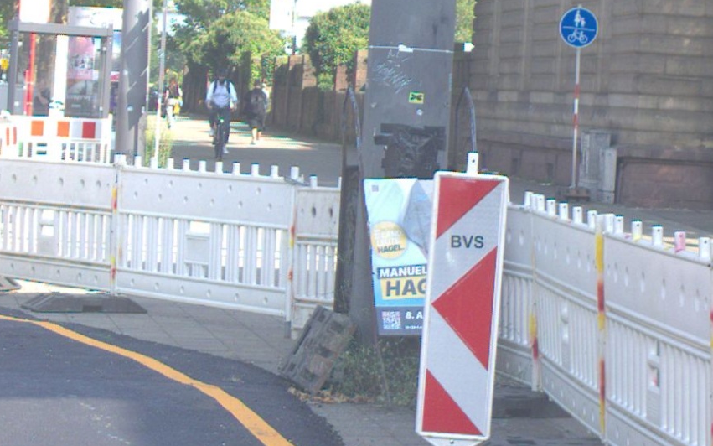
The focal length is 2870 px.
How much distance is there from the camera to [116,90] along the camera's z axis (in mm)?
48345

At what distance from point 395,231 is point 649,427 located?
129 inches

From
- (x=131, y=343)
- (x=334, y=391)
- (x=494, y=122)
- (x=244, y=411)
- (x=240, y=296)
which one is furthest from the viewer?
(x=494, y=122)

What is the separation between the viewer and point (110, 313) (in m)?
19.3

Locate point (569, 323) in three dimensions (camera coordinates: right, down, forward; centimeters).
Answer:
(104, 49, 1410)

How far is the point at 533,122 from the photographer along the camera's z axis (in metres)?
54.0

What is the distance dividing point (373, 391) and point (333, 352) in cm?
30

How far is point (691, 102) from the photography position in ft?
144

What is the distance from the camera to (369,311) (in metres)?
15.7

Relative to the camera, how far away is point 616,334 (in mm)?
12409

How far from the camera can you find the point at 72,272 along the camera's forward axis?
21.1m

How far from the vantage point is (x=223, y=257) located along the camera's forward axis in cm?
1957

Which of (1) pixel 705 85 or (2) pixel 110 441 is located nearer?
(2) pixel 110 441

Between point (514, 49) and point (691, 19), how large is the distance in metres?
13.6

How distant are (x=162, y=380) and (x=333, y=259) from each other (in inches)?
171

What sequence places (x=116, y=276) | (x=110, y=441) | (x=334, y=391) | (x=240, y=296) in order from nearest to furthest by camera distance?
(x=110, y=441)
(x=334, y=391)
(x=240, y=296)
(x=116, y=276)

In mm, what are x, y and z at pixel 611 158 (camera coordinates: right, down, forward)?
(3977, -1005, 45145)

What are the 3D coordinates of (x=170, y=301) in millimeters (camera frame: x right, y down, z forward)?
(-1324, 554, 20414)

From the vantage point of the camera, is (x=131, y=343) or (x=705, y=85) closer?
(x=131, y=343)

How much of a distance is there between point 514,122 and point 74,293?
3654 cm

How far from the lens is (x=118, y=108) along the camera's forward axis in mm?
42888

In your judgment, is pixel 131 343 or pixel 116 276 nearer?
pixel 131 343

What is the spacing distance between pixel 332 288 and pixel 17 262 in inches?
171
